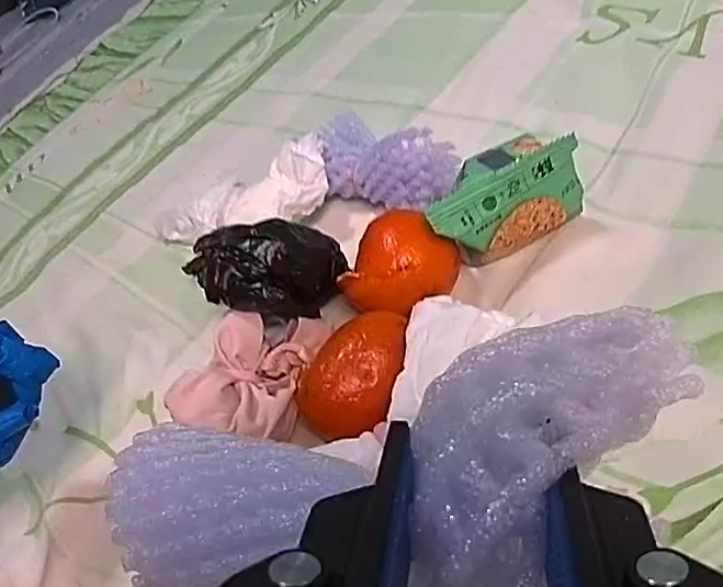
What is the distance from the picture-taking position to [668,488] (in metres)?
0.214

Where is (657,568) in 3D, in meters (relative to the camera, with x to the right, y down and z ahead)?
(0.035, 0.035, 0.073)

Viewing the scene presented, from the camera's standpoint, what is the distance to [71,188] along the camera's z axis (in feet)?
1.971

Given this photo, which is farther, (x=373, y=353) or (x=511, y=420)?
(x=373, y=353)

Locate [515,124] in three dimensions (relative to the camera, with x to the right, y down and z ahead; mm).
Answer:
(93, -104, 398)

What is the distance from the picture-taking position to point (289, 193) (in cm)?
39.0

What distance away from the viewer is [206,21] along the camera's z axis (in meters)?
0.795

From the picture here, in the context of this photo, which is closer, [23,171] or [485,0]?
[485,0]

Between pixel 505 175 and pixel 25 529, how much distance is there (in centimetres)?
31.3

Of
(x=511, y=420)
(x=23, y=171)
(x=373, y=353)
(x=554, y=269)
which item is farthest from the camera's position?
(x=23, y=171)

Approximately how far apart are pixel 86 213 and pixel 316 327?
1.106ft

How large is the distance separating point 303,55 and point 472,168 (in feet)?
1.141

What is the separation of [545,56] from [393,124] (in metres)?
0.117

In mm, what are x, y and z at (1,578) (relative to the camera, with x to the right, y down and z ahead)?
(-199, 151, 302)

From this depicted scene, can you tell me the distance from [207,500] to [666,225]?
0.255 metres

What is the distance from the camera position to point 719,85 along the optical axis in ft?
1.127

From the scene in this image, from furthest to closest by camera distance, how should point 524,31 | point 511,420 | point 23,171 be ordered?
point 23,171 > point 524,31 > point 511,420

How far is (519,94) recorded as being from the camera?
1.371ft

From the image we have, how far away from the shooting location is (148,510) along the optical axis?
131mm

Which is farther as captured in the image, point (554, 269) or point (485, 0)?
point (485, 0)

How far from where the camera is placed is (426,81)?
1.559ft

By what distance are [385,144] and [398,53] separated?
192 millimetres

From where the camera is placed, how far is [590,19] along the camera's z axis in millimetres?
441
